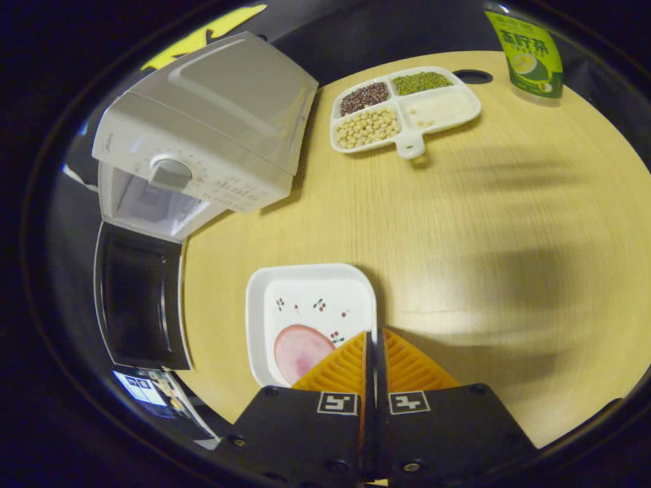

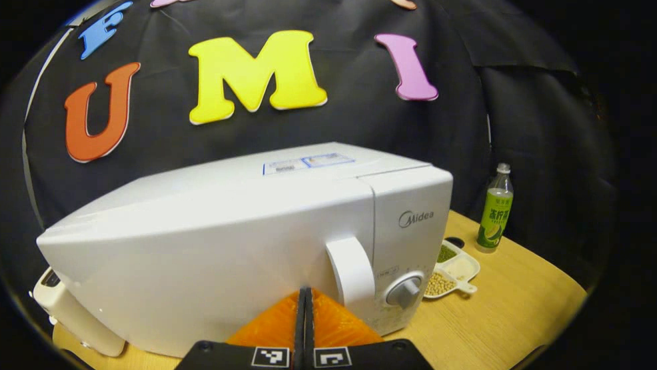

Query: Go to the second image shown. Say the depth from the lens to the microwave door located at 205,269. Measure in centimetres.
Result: 9.8 centimeters.
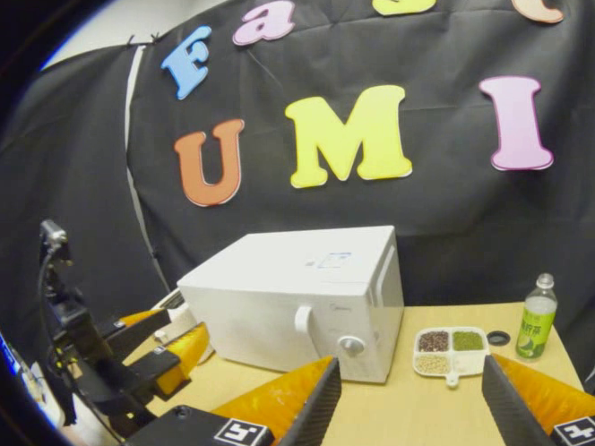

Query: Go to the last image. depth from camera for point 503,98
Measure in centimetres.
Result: 53.5 centimeters.
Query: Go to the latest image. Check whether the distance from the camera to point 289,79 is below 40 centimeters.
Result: Nope.
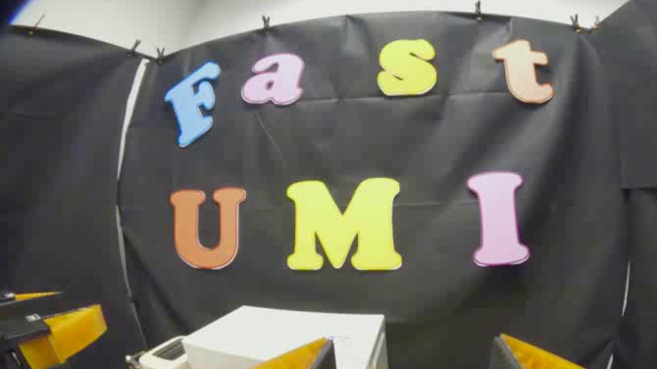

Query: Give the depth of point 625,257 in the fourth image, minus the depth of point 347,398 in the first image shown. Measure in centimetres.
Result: 57.3 centimeters.
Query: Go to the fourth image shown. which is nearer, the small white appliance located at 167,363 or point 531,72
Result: The small white appliance located at 167,363.
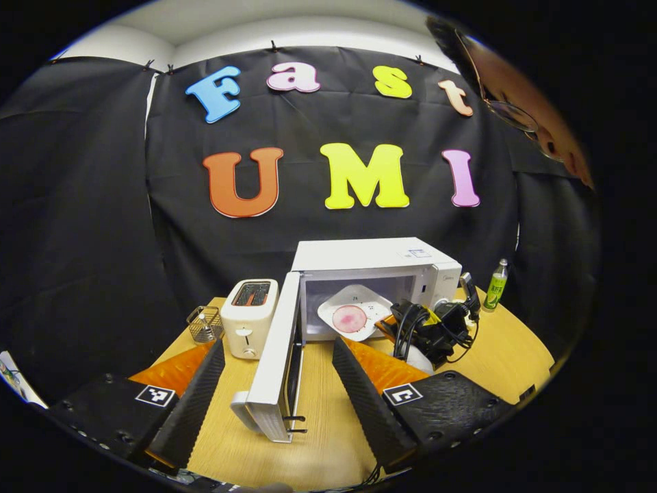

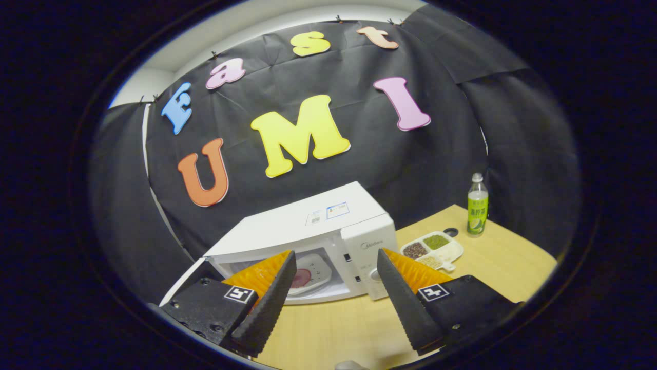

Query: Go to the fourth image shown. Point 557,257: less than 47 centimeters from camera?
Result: Nope.
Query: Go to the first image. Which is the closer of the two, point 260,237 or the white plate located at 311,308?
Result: The white plate located at 311,308.
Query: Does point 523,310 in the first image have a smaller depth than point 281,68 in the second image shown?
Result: Yep.
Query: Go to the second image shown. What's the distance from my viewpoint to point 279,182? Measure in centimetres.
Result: 13.6 centimeters.
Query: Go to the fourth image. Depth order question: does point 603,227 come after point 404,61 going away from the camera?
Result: Nope.
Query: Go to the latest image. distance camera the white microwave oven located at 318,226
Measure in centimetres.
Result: 29.0 centimeters.
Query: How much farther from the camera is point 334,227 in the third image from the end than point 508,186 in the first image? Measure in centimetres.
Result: 85.2 centimeters.
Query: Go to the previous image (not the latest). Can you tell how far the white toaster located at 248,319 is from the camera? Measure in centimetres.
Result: 39.1 centimeters.
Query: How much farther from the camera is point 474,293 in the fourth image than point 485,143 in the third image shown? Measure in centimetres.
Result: 19.0 centimeters.
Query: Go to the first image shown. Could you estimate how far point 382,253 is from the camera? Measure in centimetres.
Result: 15.9 centimeters.
